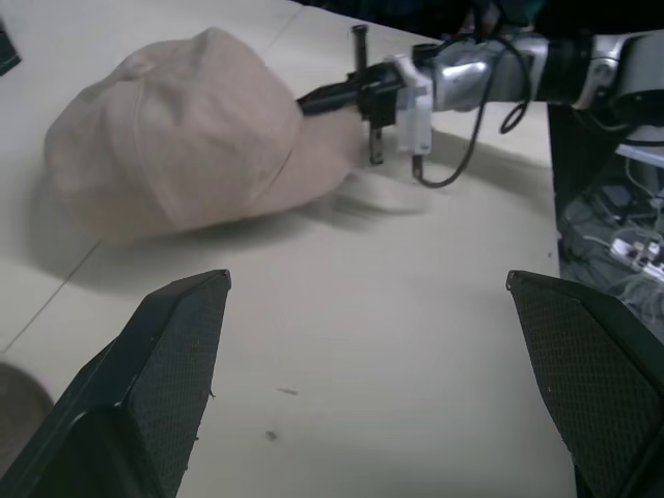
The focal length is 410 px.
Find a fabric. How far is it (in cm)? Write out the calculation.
Pixel: (192, 139)
Edges: (47, 165), (298, 107)
Size in pixels = sqrt((298 - 47)^2 + (165 - 107)^2) = 258 px
Physical size: about 20.7 cm
Depth = focal length * physical size / size in pixels = 410 * 20.7 / 258 = 32.9 cm
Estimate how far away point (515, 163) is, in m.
0.471
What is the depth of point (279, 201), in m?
0.339
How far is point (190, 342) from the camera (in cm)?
7.8
